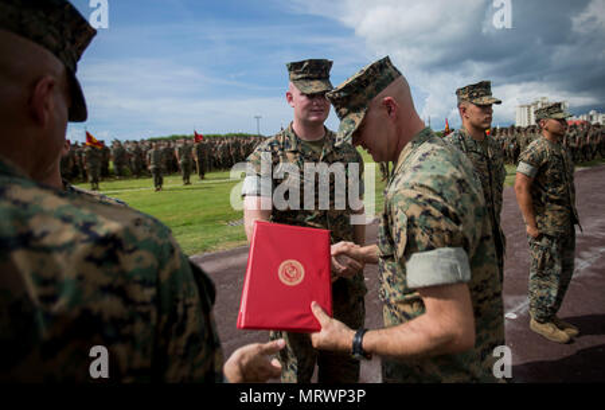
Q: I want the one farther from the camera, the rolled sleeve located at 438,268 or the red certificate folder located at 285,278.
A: The red certificate folder is farther.
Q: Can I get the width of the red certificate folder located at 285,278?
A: I'd put it at 26.5 cm.
